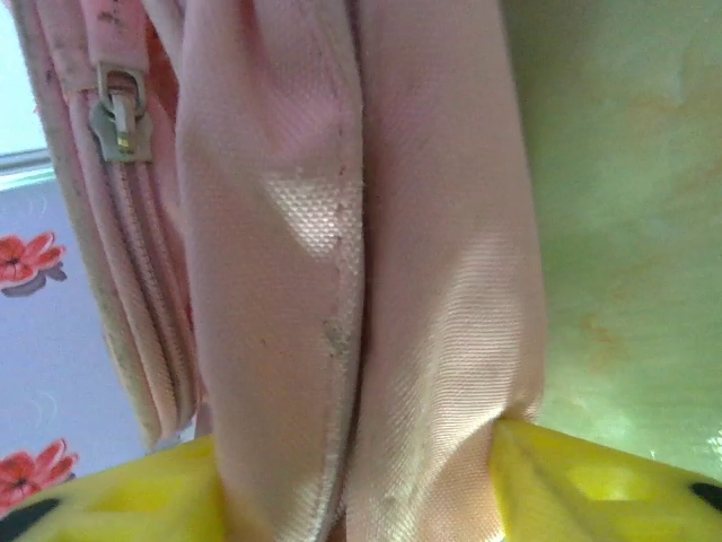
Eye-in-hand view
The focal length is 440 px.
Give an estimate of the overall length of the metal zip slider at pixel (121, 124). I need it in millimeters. Around 22 mm long.
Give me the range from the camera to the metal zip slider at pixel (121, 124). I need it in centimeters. About 10.4 cm.
